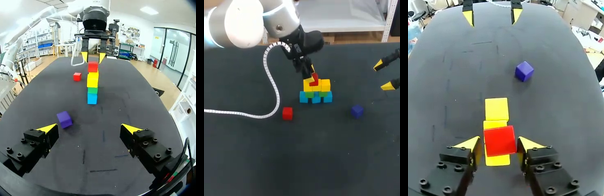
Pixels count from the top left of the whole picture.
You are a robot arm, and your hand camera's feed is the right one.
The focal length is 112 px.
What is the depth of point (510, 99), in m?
0.25
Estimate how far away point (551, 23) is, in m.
0.37
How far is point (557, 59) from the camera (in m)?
0.29
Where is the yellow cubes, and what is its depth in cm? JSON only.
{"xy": [497, 109], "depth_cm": 14.8}
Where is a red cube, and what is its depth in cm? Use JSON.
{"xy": [499, 141], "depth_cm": 10.9}
